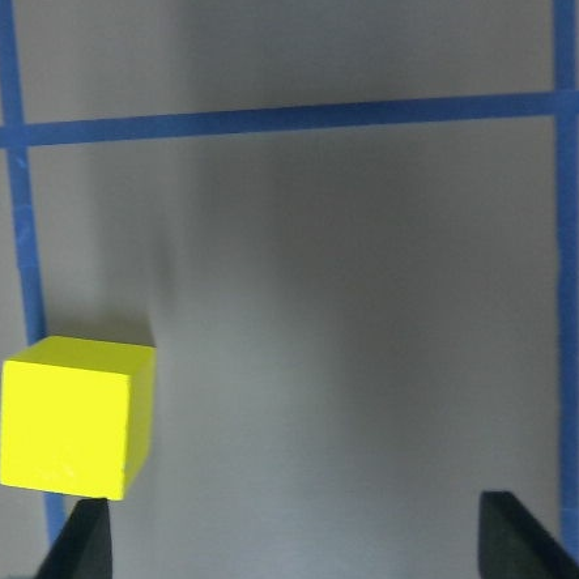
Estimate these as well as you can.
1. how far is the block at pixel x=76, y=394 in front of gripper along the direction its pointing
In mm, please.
64 mm.
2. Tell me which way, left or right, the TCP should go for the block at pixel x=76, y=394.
Left, as far as I can tell.
